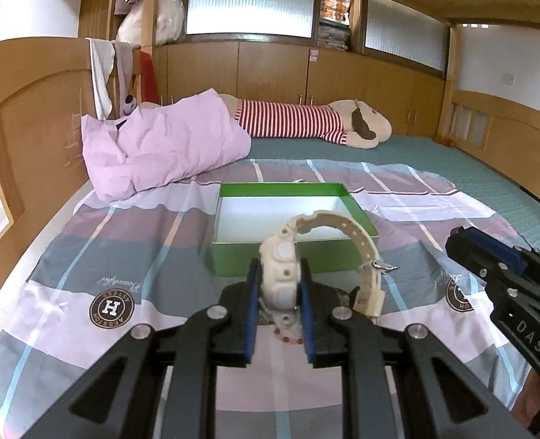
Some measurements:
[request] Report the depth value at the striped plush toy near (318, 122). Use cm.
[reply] 109.5 centimetres
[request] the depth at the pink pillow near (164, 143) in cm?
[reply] 64.0 centimetres
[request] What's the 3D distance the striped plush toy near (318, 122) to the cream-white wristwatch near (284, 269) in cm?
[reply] 111.8 centimetres
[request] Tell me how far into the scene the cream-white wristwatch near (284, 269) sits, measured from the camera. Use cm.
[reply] 10.6 centimetres
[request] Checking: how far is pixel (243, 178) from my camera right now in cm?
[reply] 72.2 centimetres
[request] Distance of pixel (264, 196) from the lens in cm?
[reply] 55.1 centimetres
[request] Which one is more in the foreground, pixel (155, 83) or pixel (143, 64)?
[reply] Pixel (143, 64)
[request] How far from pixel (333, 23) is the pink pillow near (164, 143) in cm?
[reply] 139.0 centimetres
